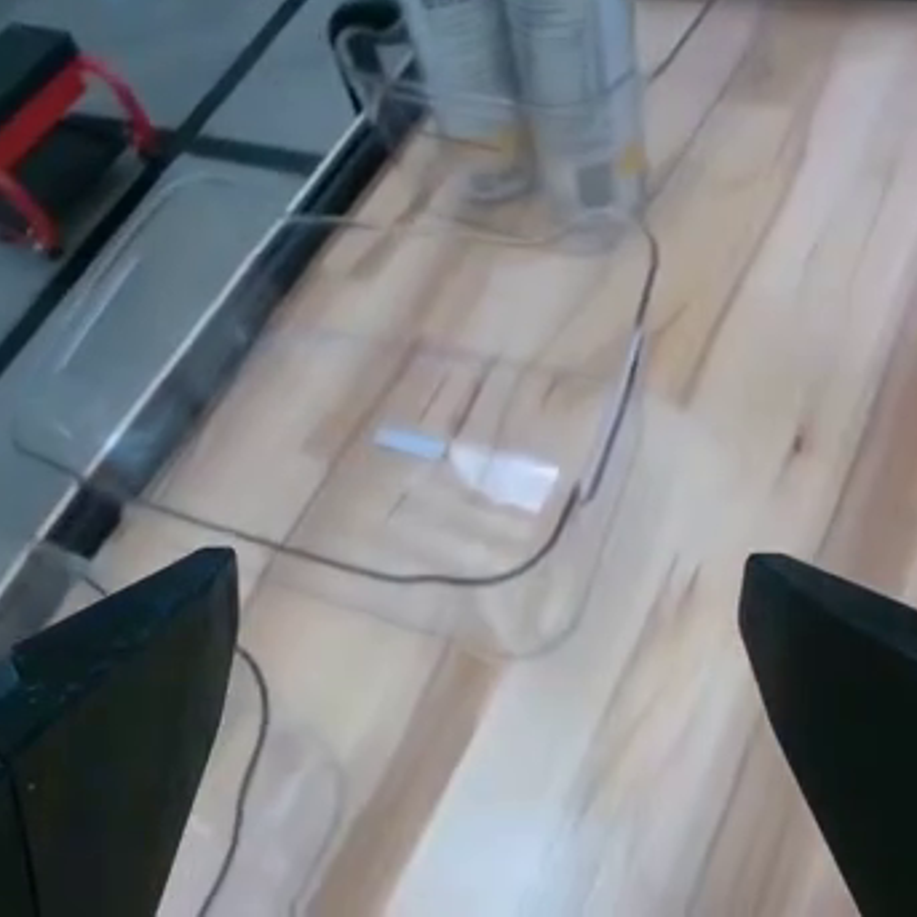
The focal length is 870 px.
[request] Find how much the can near (479, 52) is above or below the end effector axis, per the wrist camera. [centimeters] Roughly is fine.
[reply] up 9
